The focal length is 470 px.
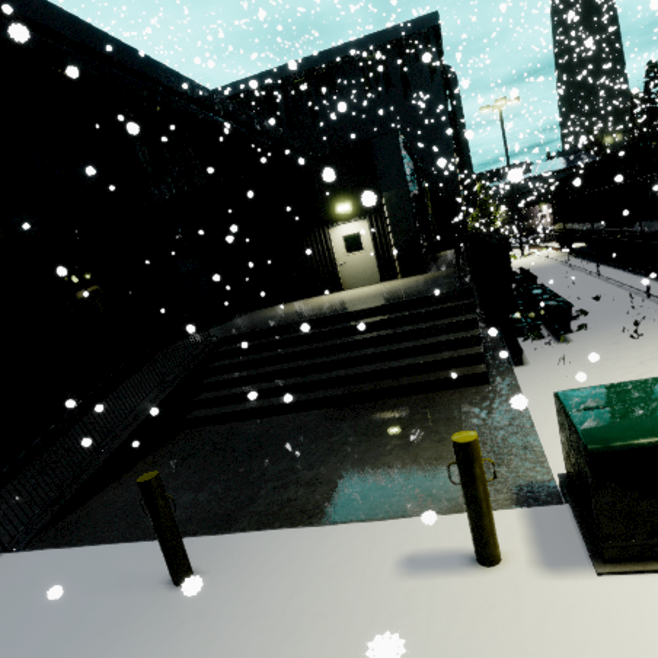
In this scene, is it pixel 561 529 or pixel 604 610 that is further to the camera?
pixel 561 529

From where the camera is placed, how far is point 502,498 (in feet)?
15.7

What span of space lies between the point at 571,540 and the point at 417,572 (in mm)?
1355

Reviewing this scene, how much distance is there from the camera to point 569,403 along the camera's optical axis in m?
4.05

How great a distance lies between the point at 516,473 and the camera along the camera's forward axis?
17.0 feet

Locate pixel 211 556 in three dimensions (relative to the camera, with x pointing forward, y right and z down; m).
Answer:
(5.02, -1.24, 2.46)

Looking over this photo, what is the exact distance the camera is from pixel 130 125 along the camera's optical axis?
645 cm

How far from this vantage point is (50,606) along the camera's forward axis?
194 inches

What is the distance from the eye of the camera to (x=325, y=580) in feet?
13.7

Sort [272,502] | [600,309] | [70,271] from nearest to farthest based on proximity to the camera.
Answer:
1. [272,502]
2. [600,309]
3. [70,271]

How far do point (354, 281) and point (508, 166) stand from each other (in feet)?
61.3

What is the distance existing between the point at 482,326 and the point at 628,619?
10630 millimetres

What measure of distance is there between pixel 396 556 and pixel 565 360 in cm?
628

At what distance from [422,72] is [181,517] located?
1257 inches

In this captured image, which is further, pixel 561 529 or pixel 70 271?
pixel 70 271

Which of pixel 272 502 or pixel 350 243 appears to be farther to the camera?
pixel 350 243

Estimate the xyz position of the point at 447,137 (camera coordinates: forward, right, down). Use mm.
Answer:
(30403, 7869, -12453)

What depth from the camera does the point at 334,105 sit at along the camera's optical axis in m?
32.5

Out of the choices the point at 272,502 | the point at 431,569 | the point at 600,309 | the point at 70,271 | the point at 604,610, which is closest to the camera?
the point at 604,610

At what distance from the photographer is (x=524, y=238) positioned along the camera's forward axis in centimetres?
5293

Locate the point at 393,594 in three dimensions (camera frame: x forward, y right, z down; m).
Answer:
(3.75, 0.55, 2.21)

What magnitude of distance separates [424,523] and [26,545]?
18.5ft

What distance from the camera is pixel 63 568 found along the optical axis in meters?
5.63
